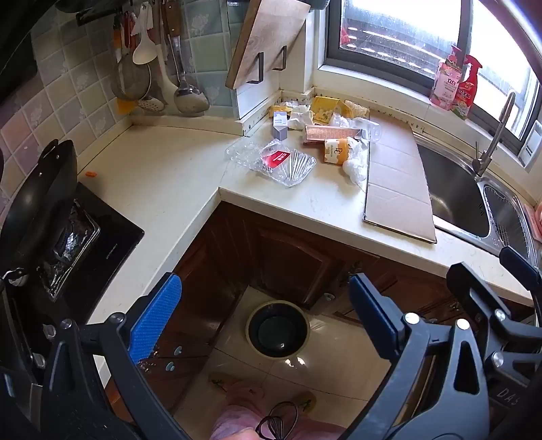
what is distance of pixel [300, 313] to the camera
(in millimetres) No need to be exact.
795

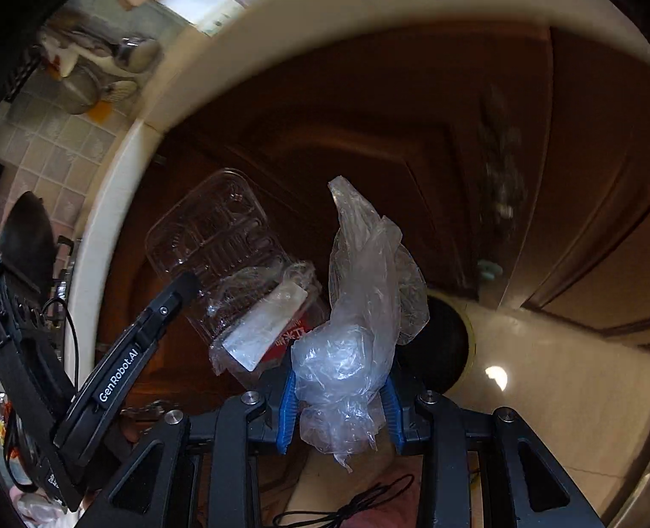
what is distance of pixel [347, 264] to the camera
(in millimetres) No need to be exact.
113

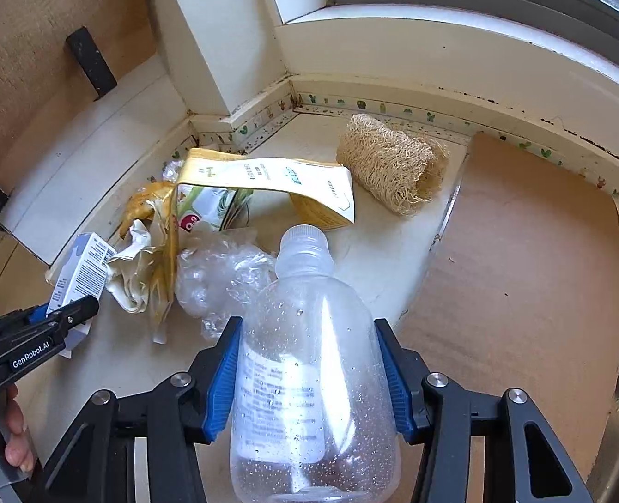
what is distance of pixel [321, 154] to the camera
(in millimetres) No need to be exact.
282

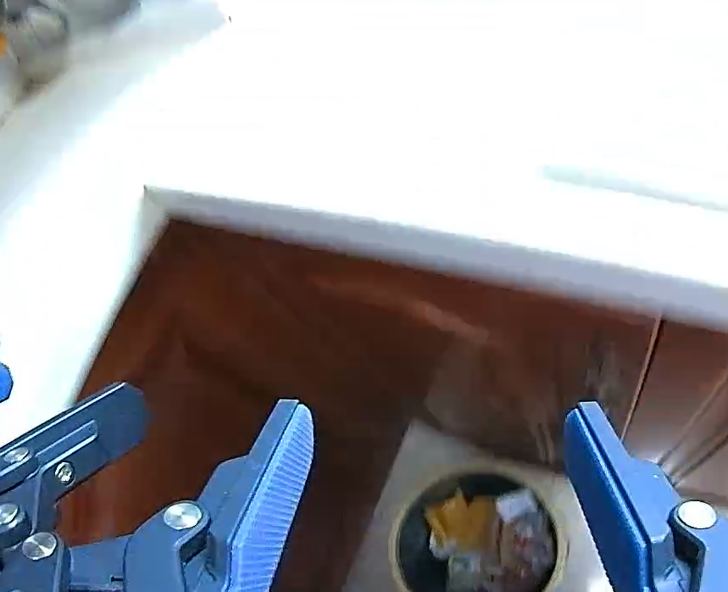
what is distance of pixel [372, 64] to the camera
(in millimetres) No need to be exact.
364

